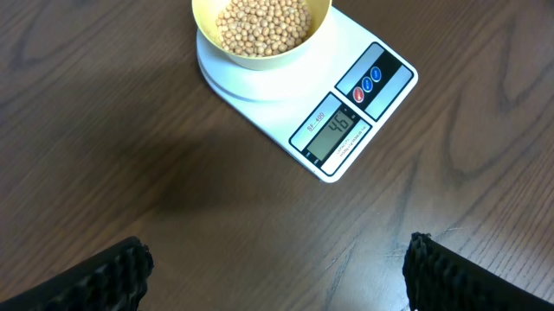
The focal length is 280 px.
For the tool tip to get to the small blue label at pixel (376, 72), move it 3.9 inches to the right, 0.9 inches up and 8.8 inches forward.
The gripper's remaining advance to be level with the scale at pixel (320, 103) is 8.0 inches.
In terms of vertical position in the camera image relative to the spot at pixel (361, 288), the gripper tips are further up.
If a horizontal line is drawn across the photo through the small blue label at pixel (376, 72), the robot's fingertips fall below it.
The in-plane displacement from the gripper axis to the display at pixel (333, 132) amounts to 2.2 inches to the right and 1.1 inches down.
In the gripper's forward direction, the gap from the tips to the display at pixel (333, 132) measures 7.4 inches.
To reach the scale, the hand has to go right.
